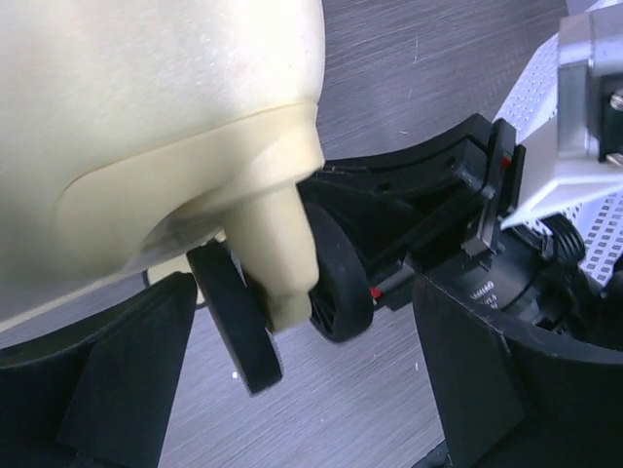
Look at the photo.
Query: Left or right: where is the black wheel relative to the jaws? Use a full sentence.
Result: With respect to the fingers, the black wheel is located on the right.
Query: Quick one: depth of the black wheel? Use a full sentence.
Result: Measured from the camera, the black wheel is 5.0 inches away.
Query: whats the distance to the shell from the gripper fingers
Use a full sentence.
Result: The distance from the fingertips to the shell is 3.6 inches.
